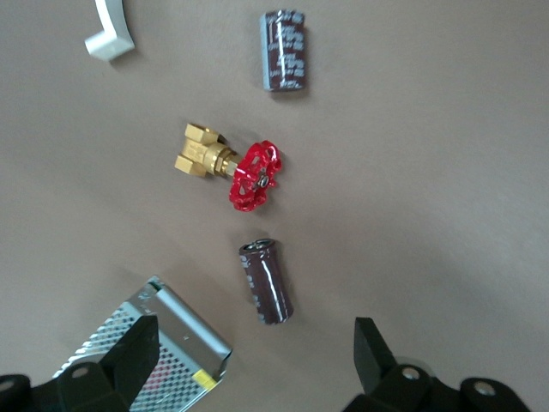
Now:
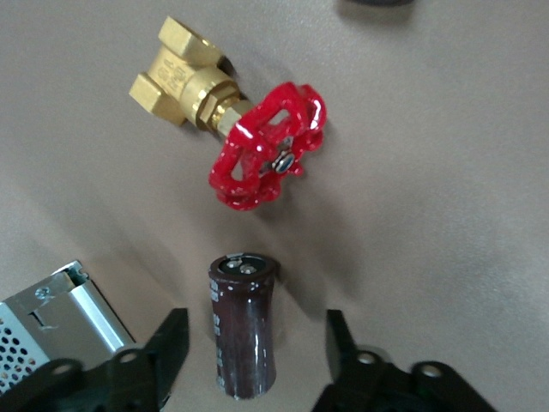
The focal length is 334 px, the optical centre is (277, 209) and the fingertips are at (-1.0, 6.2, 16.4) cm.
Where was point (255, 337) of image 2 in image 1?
[273, 283]
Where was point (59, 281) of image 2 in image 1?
[149, 289]
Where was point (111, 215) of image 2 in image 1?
[171, 240]
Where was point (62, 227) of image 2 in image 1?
[142, 256]
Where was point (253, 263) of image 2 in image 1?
[262, 243]
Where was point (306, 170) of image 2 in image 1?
[278, 183]
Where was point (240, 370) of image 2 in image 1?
[270, 304]
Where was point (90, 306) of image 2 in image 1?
[169, 301]
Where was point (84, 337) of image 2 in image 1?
[171, 318]
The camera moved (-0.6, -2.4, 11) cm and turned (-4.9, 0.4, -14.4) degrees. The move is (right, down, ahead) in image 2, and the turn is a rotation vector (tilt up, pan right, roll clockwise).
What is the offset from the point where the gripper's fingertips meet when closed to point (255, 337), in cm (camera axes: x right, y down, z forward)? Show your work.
Same point in image 1: (273, 283)
Lens distortion: small
Without the rotation = (273, 283) rotated by (4.9, -0.4, 14.4) degrees = (256, 250)
Shift in y = 250 - 337 = -87 px
Pixels from centre = 250 - 209 = 41 px
Depth = (focal length × move down - pixels from centre × move ahead) / shift = (334 × (-2.4) - 41 × 11) / (-87) = (-801.6 - 451) / (-87) = -1252.6 / (-87) = 14.4 cm
Right of the camera = (x - centre x) × depth / focal length = (255 - 277) × 14.4 / 334 = -0.9 cm
Down from the camera = (y - centre y) × depth / focal length = (337 - 209) × 14.4 / 334 = 5.5 cm
From the fingertips = (right, down, depth) - fingertips = (-0.9, 5.5, 14.4) - (-1.0, 6.2, 16.4) = (0.1, -0.7, -2.0) cm
Would closing now pinch that exact spot? yes
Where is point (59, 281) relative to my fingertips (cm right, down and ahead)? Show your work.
Same point in image 1: (149, 289)
Lens distortion: small
Without the rotation = (149, 289) rotated by (4.9, -0.4, 14.4) degrees = (136, 226)
Shift in x = 136 - 59 = 77 px
Pixels from centre = 136 - 277 = -141 px
Depth = (focal length × move right - pixels from centre × move ahead) / shift = (334 × (-0.6) - (-141) × 11) / 77 = (-200.4 - (-1551)) / 77 = 1350.6 / 77 = 17.5 cm
Right of the camera ≈ -11.6 cm
Down from the camera ≈ 3.8 cm
From the fingertips = (right, down, depth) - fingertips = (-11.6, 3.8, 17.5) - (-1.0, 6.2, 16.4) = (-10.6, -2.4, 1.1) cm
Would closing now pinch that exact spot? no
